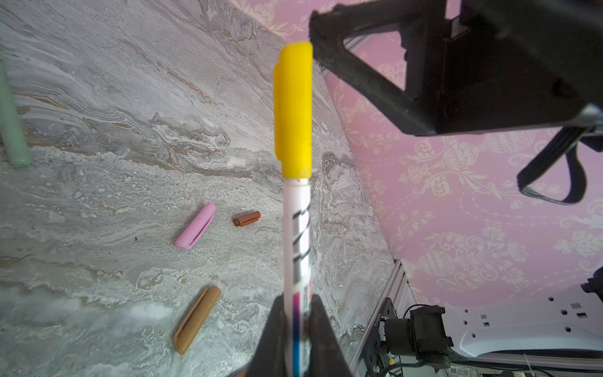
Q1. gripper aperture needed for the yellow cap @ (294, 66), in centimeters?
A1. 1.3 centimeters

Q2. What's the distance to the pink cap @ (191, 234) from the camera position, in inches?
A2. 9.0 inches

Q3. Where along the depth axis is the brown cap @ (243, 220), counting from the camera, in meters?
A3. 0.286 meters

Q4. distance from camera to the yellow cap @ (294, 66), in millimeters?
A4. 69 millimeters

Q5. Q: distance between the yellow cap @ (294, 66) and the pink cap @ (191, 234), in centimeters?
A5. 21.4 centimeters

